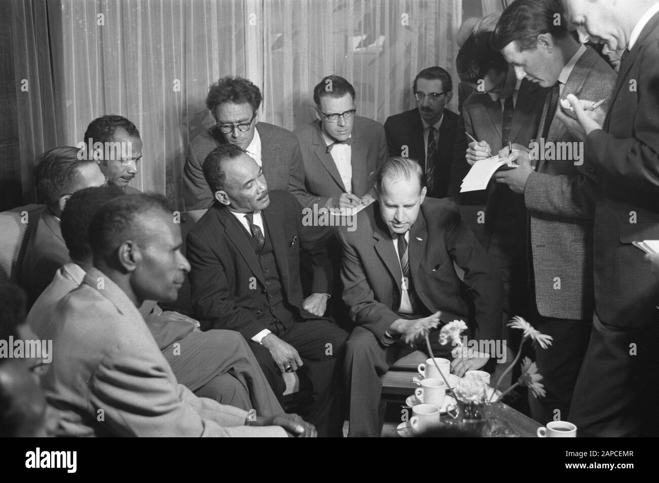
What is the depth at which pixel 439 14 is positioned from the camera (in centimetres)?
407

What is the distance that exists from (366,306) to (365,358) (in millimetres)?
236

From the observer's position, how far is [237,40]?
4125 mm

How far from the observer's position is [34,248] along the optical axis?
2.66m

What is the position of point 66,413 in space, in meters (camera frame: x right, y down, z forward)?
(-0.67, 0.44, 1.68)

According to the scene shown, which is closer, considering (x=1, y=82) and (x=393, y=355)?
(x=393, y=355)

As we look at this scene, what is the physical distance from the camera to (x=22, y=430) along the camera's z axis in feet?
4.30

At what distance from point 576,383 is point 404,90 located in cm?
228

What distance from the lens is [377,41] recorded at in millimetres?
4105

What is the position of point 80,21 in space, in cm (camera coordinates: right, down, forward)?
(-153, -135, 407)

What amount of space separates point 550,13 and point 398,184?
2.99 ft

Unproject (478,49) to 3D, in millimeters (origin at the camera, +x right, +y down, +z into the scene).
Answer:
(712, -913, 3168)

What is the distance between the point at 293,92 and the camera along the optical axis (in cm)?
420

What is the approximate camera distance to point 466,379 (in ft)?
6.24

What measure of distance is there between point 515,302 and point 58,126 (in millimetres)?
2845

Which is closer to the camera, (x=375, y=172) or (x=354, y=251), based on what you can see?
(x=354, y=251)

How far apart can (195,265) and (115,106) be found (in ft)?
5.89

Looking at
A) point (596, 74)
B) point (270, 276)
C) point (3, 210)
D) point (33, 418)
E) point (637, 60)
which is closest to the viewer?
point (33, 418)

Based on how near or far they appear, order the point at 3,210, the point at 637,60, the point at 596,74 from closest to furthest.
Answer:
the point at 637,60
the point at 596,74
the point at 3,210

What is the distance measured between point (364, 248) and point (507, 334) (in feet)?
2.67

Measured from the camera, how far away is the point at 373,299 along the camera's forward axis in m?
2.95

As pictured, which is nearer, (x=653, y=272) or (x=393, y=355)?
(x=653, y=272)

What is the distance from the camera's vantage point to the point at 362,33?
4.08 m
